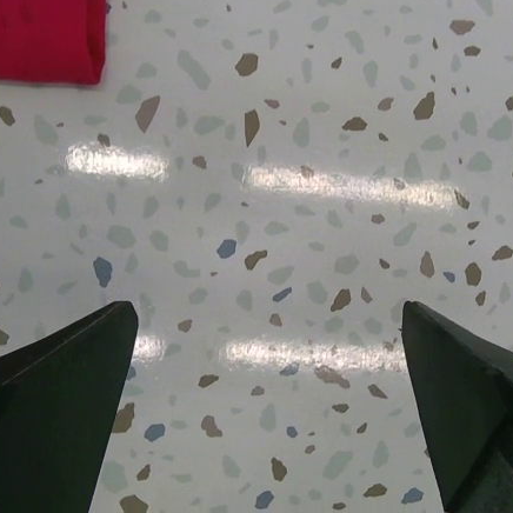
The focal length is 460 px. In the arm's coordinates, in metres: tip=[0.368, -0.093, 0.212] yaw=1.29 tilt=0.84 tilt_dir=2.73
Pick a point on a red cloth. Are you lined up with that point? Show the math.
Red cloth: at (4, 13)
Where the gripper would land if it went straight down: (241, 264)
Gap right in the picture ≈ -0.148 m
Gap up in the picture ≈ 0.159 m
Picture right, in the arm's axes = (cos(yaw), sin(yaw)) = (cos(1.29), sin(1.29)) = (0.277, 0.961)
Picture up, in the arm's axes = (-sin(yaw), cos(yaw)) = (-0.961, 0.277)
Move = gap right × picture right + gap up × picture up = -0.148 × (0.277, 0.961) + 0.159 × (-0.961, 0.277) = (-0.194, -0.098) m
Target = tip + move = (0.368, -0.093) + (-0.194, -0.098) = (0.174, -0.191) m
Length of the move = √((-0.194)² + (-0.098)²) = 0.217 m
Lined up (within 0.02 m)? 0.217 ≥ 0.02, so no
